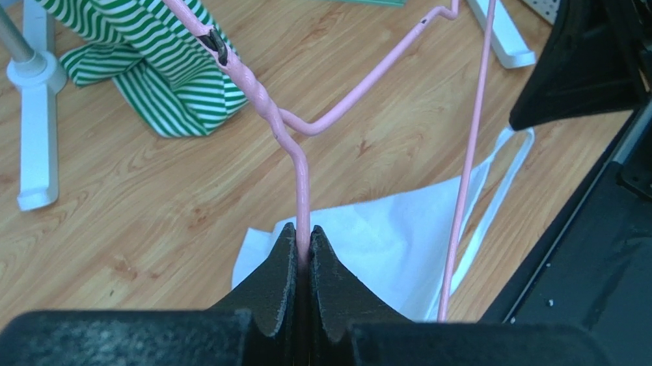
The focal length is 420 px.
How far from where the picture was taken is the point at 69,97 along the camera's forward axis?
0.495 meters

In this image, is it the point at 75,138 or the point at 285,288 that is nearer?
the point at 285,288

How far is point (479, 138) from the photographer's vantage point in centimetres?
49.7

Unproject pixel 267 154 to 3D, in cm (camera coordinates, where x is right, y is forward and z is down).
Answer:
(-6.7, 47.4, -3.2)

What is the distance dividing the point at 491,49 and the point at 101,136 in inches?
19.57

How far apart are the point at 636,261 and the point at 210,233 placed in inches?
17.05

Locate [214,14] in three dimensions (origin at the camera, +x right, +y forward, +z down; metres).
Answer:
(-0.152, 0.566, -0.229)

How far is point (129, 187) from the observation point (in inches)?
17.64

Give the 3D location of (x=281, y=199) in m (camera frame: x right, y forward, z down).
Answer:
(-0.049, 0.452, 0.018)

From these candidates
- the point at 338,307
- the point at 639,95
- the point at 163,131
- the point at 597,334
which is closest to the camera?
the point at 338,307

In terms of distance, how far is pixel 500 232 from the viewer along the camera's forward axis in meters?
0.448

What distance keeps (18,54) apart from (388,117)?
0.427m

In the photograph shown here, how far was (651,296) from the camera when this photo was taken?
1.386 feet

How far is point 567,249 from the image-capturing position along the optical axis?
44.1cm

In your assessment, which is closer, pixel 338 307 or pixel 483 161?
pixel 338 307

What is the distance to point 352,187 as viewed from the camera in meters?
0.462

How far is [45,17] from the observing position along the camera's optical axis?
1.702ft

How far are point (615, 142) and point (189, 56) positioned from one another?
1.598ft

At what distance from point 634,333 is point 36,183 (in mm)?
607

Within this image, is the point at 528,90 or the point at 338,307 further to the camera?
the point at 528,90

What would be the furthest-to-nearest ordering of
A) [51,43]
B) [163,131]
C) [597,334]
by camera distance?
[51,43], [163,131], [597,334]

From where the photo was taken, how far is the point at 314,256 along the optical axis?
11.3 centimetres

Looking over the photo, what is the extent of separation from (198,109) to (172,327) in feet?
1.507
